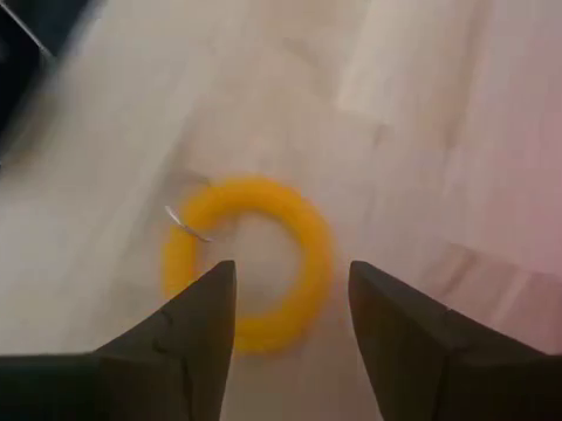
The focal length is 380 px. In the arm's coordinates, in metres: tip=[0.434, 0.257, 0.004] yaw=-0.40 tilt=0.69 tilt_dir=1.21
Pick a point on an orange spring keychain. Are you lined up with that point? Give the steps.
Orange spring keychain: pixel (245, 263)
Where the gripper would land if lowered vertically: (295, 280)
Gap right in the image: about -0.015 m
Gap up in the image: about 0.005 m
Image right, in the arm's axes = (cos(yaw), sin(yaw)) = (cos(-0.40), sin(-0.40)) = (0.921, -0.389)
Image up, in the arm's axes = (-sin(yaw), cos(yaw)) = (0.389, 0.921)
Move = gap right * image right + gap up * image up = -0.015 * (0.921, -0.389) + 0.005 * (0.389, 0.921) = (-0.012, 0.010) m
New position = tip + move = (0.434, 0.257) + (-0.012, 0.010) = (0.422, 0.267) m
Distance to move = sqrt((-0.012)^2 + 0.010^2) = 0.016 m
Lined up (within 0.02 m)? 0.016 < 0.02, so yes
